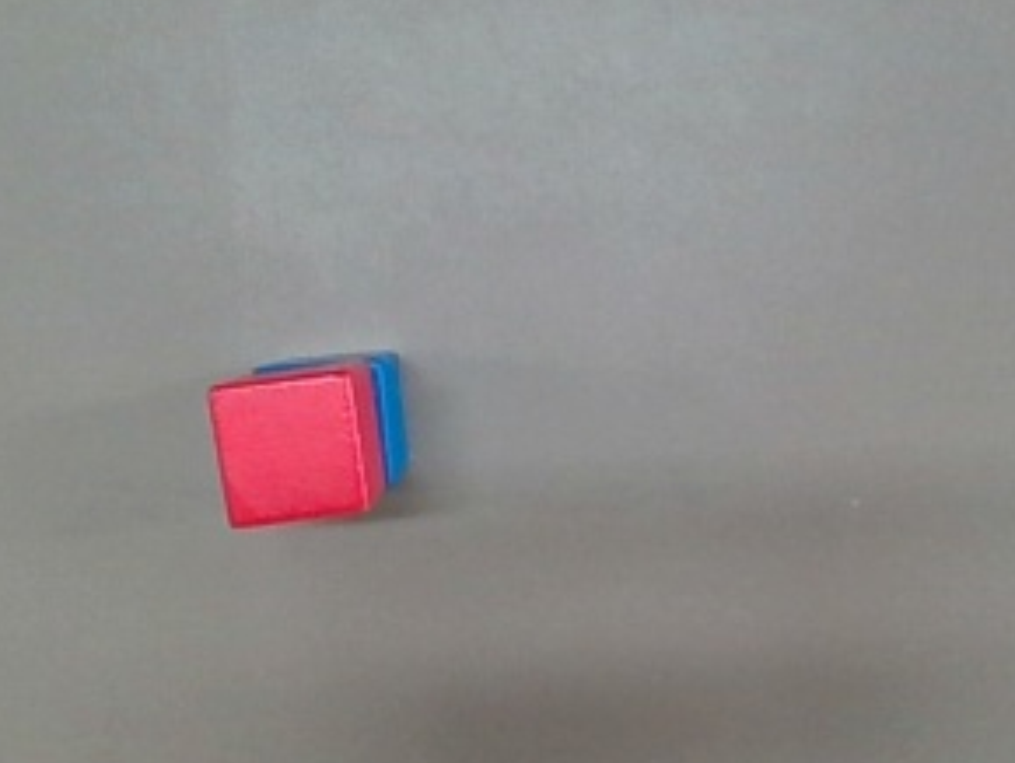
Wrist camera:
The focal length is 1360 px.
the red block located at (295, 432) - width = 5 centimetres
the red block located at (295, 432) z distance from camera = 45 centimetres
